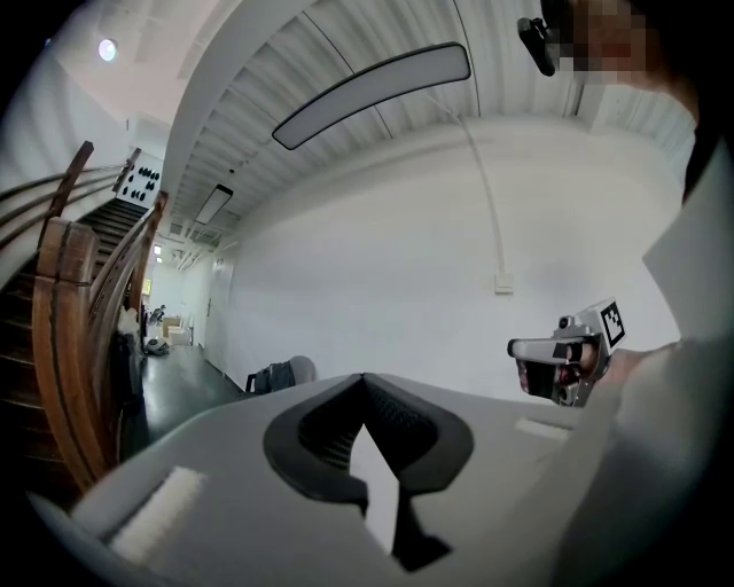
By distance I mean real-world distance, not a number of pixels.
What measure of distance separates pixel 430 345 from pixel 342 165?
164.0 centimetres

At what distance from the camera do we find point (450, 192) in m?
0.89

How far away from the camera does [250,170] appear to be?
1.48m

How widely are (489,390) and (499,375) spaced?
0.280ft

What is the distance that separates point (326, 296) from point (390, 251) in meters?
0.54

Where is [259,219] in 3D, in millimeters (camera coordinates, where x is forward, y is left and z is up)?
(2008, 1397, 963)

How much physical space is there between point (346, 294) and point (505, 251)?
0.94 metres

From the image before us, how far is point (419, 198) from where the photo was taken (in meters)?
0.98

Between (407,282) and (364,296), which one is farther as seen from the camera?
(364,296)

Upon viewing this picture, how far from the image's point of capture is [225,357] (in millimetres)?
1986

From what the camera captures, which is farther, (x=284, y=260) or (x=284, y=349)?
(x=284, y=260)

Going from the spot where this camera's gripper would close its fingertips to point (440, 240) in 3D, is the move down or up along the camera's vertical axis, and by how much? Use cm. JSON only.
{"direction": "up", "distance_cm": 33.5}

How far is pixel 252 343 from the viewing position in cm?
161.5

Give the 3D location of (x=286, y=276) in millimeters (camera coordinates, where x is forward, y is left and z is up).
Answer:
(1477, 705, 132)

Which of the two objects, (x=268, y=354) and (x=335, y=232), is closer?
(x=335, y=232)

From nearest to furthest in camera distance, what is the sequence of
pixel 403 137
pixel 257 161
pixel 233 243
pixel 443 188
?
pixel 443 188
pixel 403 137
pixel 257 161
pixel 233 243

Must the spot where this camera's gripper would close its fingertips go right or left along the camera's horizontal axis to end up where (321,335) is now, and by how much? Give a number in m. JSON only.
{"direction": "left", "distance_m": 0.308}

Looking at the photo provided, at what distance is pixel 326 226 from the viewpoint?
132.7cm

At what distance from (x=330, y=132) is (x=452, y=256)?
1.41m

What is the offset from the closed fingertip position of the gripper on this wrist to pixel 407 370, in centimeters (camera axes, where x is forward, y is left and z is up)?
(74.2, -22.0, -36.7)

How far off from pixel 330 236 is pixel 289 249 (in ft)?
1.66

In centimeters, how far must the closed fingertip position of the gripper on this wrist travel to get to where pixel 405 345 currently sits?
83.5

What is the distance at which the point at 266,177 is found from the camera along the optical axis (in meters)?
1.63

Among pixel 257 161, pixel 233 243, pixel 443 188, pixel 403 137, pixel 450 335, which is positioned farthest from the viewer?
pixel 233 243

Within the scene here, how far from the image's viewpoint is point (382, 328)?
0.96 m

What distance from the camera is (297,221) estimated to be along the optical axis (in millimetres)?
1540

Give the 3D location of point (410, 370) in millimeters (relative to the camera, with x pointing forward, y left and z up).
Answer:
(845, -239, -418)
